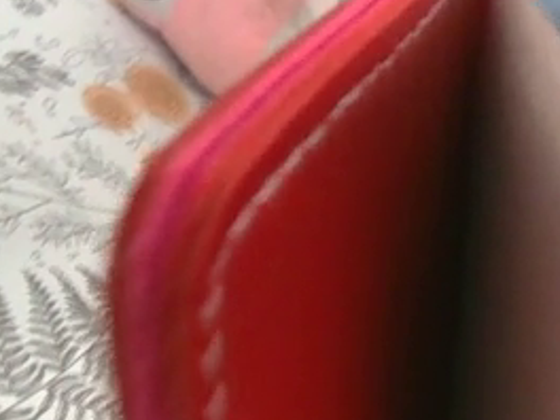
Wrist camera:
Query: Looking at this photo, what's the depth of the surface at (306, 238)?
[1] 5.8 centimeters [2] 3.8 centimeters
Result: [1] 5.8 centimeters
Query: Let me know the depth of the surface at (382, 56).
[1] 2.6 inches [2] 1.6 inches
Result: [1] 2.6 inches
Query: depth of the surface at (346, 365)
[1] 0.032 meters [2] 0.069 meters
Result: [2] 0.069 meters
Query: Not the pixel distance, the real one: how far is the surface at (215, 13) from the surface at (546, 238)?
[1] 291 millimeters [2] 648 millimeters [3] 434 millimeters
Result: [3] 434 millimeters
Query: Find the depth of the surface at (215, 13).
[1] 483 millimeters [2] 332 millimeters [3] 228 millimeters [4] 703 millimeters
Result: [1] 483 millimeters
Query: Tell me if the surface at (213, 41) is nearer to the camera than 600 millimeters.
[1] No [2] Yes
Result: [2] Yes
